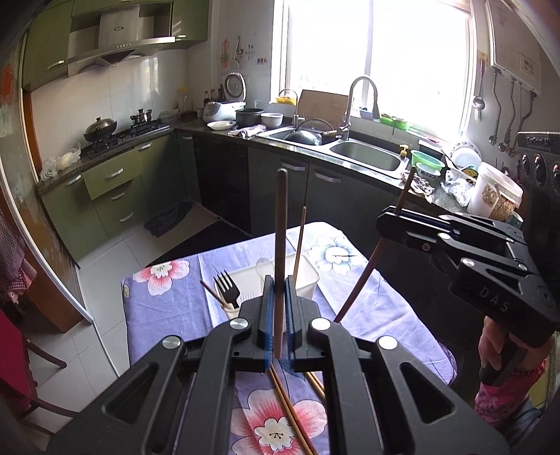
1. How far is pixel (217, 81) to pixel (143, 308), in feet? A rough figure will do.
7
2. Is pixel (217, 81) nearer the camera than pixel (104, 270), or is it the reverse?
pixel (104, 270)
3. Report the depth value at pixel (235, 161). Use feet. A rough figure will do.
4
